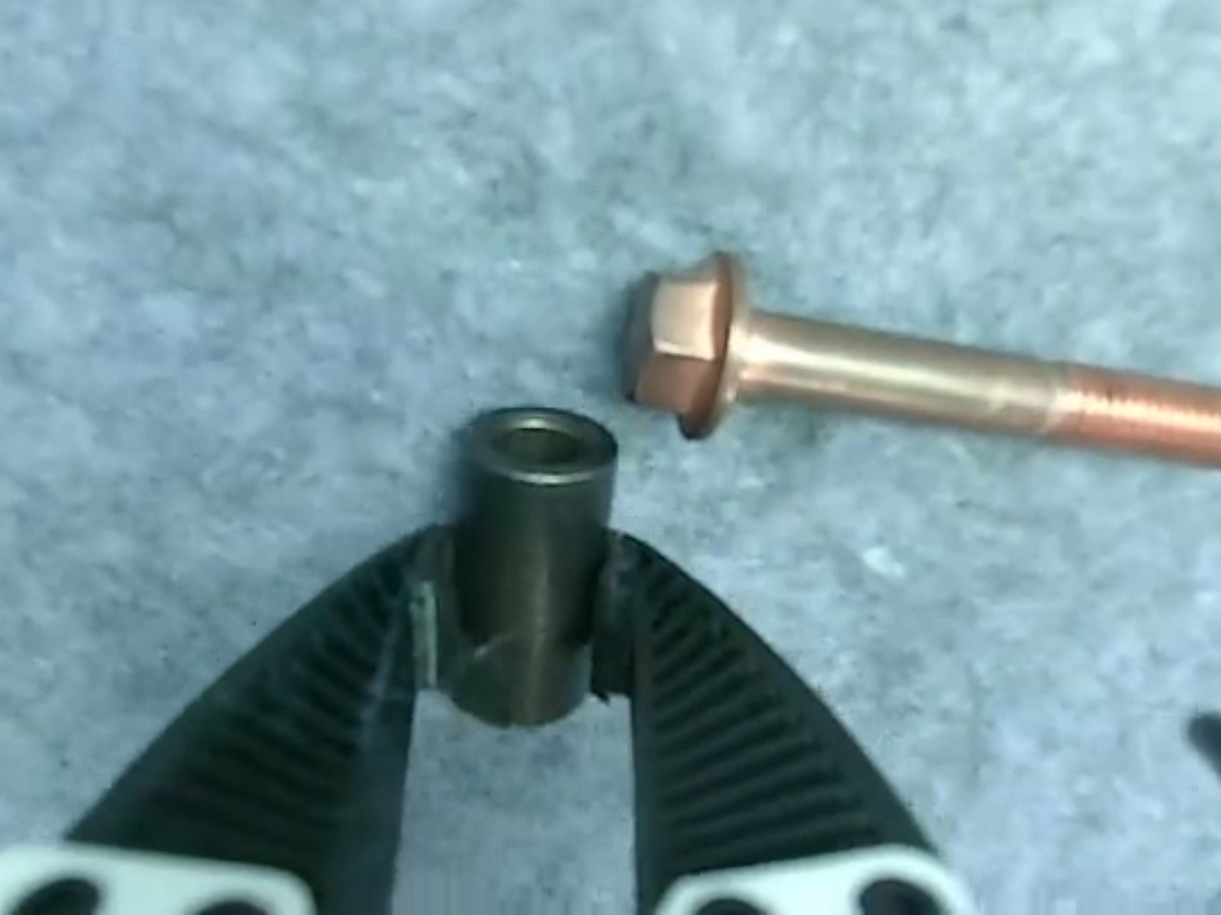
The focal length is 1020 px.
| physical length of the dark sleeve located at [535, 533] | 3.6 centimetres |
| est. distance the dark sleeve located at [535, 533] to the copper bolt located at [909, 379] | 4.3 centimetres |
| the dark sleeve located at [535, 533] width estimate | 1.6 centimetres |
